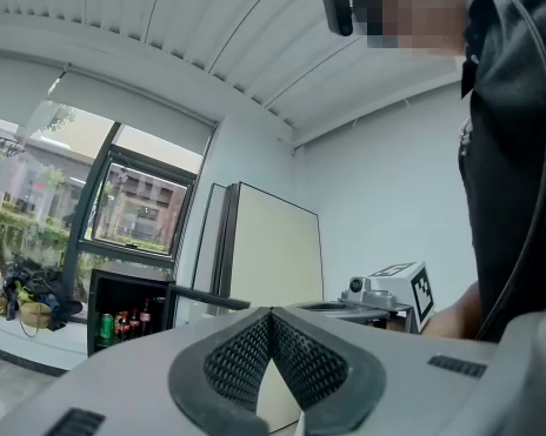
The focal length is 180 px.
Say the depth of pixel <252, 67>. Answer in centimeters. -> Approx. 141 cm.
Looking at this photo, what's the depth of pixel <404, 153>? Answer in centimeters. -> Approx. 125 cm.
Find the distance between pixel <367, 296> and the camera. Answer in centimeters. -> Approx. 18 cm.
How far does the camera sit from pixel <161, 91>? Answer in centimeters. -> Approx. 137 cm.
